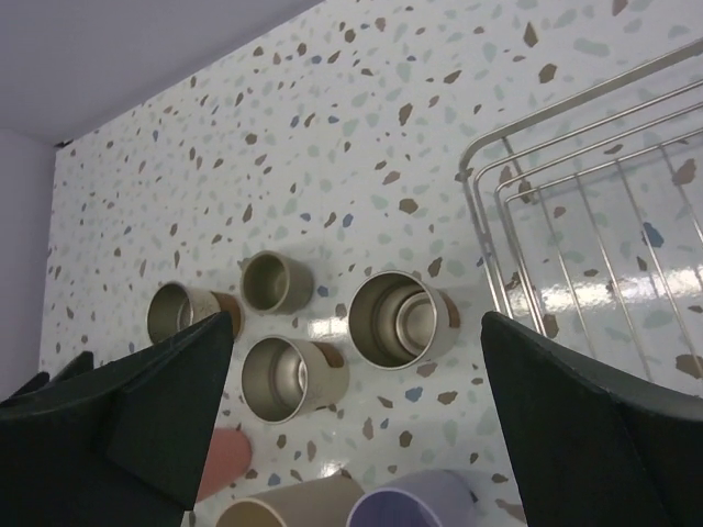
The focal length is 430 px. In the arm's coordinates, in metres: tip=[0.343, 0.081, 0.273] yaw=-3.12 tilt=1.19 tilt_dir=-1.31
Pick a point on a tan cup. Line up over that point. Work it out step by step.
Tan cup: at (277, 282)
Going straight down, the gripper lands at: (510, 355)
Gap right in the image ≈ -0.243 m
Gap up in the image ≈ 0.085 m
Image right, in the arm's axes = (cos(yaw), sin(yaw)) = (cos(-3.12), sin(-3.12)) = (-1.000, -0.022)
Image up, in the arm's axes = (-sin(yaw), cos(yaw)) = (0.022, -1.000)
Move = gap right × image right + gap up × image up = -0.243 × (-1.000, -0.022) + 0.085 × (0.022, -1.000) = (0.245, -0.080) m
Goal = tip + move = (0.343, 0.081) + (0.245, -0.080) = (0.588, 0.001) m
Length of the move = √(0.245² + (-0.080)²) = 0.258 m
Lined up already (within 0.02 m)? 0.258 ≥ 0.02, so no
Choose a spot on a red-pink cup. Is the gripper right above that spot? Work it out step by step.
Red-pink cup: at (227, 461)
Going straight down, the gripper lands at: (510, 355)
Gap right in the image ≈ -0.283 m
Gap up in the image ≈ -0.104 m
Image right, in the arm's axes = (cos(yaw), sin(yaw)) = (cos(-3.12), sin(-3.12)) = (-1.000, -0.022)
Image up, in the arm's axes = (-sin(yaw), cos(yaw)) = (0.022, -1.000)
Move = gap right × image right + gap up × image up = -0.283 × (-1.000, -0.022) + (-0.104) × (0.022, -1.000) = (0.281, 0.110) m
Goal = tip + move = (0.343, 0.081) + (0.281, 0.110) = (0.624, 0.191) m
Length of the move = √(0.281² + 0.110²) = 0.302 m
Lined up (within 0.02 m)? 0.302 ≥ 0.02, so no
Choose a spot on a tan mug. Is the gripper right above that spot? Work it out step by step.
Tan mug: at (179, 306)
Going straight down, the gripper lands at: (510, 355)
Gap right in the image ≈ -0.362 m
Gap up in the image ≈ 0.062 m
Image right, in the arm's axes = (cos(yaw), sin(yaw)) = (cos(-3.12), sin(-3.12)) = (-1.000, -0.022)
Image up, in the arm's axes = (-sin(yaw), cos(yaw)) = (0.022, -1.000)
Move = gap right × image right + gap up × image up = -0.362 × (-1.000, -0.022) + 0.062 × (0.022, -1.000) = (0.363, -0.054) m
Goal = tip + move = (0.343, 0.081) + (0.363, -0.054) = (0.706, 0.027) m
Length of the move = √(0.363² + (-0.054)²) = 0.367 m
Lined up (within 0.02 m)? 0.367 ≥ 0.02, so no
